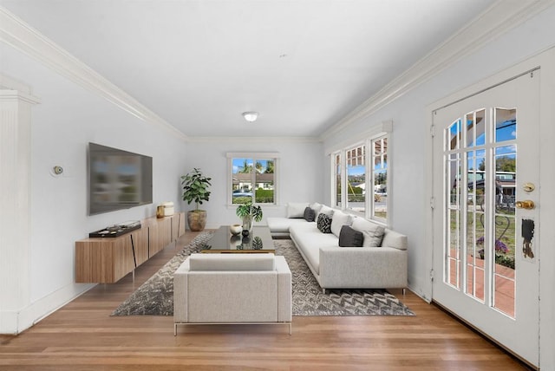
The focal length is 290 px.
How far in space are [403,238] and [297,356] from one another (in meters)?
1.83

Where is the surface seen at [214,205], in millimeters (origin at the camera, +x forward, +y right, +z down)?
(7754, -1695, 549)

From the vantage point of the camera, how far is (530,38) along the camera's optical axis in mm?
1946

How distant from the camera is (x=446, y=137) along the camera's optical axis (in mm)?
2814

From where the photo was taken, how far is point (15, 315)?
2.43m

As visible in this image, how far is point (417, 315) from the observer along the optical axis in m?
2.78

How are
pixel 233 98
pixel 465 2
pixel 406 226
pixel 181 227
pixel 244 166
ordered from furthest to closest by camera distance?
1. pixel 244 166
2. pixel 181 227
3. pixel 233 98
4. pixel 406 226
5. pixel 465 2

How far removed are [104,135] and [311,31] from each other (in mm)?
2959

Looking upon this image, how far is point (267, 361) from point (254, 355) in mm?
120

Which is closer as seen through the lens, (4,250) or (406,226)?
(4,250)

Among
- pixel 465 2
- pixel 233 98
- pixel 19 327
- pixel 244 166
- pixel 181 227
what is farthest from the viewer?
pixel 244 166

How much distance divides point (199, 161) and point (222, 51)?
5233 millimetres

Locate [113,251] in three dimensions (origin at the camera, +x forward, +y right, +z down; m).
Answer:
(3.12, -1.78, 0.72)

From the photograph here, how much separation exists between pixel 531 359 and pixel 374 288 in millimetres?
1465

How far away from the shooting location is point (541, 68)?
6.10 feet

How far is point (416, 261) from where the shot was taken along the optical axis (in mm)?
3283

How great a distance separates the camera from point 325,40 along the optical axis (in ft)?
8.31

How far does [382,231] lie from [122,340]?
291 centimetres

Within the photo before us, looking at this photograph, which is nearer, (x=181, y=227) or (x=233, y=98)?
(x=233, y=98)

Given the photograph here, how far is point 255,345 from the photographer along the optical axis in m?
2.27

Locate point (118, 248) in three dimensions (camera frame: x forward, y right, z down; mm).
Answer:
(3201, -1771, 700)

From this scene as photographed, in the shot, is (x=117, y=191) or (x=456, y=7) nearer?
(x=456, y=7)

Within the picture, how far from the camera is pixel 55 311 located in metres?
2.84
